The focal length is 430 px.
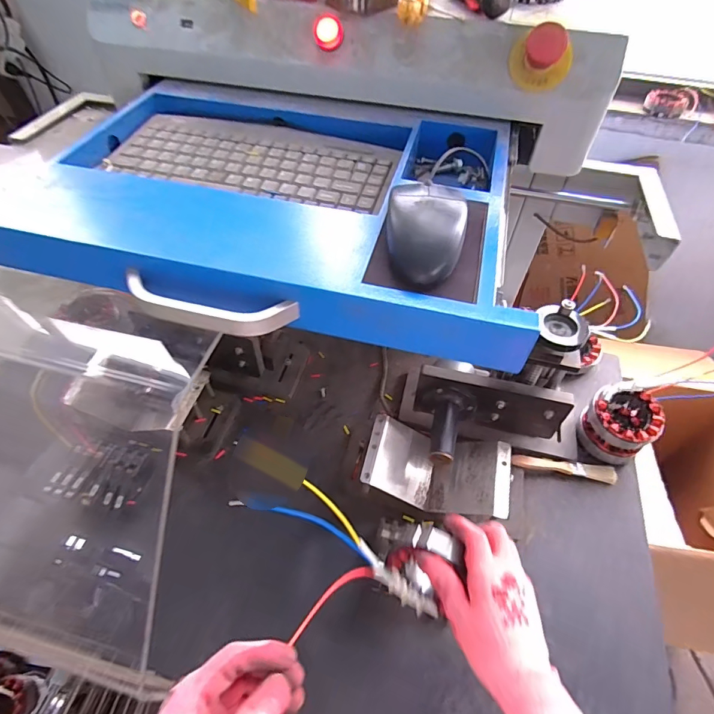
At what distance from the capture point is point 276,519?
552 mm

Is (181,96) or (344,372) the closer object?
(181,96)

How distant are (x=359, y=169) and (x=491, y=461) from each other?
0.39 metres

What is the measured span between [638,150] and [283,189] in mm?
1030

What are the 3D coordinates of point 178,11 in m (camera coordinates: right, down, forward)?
(-0.201, -0.390, 0.482)

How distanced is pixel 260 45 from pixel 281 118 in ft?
0.25

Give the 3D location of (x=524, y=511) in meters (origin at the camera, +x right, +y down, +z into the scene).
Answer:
(0.220, 0.203, 0.561)

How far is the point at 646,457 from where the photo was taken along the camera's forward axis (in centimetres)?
98.9

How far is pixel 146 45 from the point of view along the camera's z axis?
495 millimetres

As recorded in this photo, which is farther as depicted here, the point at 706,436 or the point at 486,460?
the point at 706,436

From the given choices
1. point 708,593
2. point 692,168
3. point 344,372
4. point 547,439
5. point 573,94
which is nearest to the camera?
point 573,94

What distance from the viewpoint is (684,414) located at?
115.2cm

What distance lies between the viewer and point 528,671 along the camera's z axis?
0.32 meters

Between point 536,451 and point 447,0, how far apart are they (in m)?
0.57

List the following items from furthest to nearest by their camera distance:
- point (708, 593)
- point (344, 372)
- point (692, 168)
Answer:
point (692, 168), point (708, 593), point (344, 372)

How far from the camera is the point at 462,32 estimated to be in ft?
1.44

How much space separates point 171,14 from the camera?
0.48m

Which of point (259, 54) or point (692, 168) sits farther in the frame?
point (692, 168)

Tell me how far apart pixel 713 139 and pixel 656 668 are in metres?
1.11

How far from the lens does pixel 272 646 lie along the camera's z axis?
0.33 m

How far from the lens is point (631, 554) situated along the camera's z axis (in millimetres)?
540

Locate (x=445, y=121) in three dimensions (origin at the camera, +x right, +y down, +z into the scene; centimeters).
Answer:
(9.5, -25.4, 46.1)

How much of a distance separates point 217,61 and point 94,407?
0.48 metres
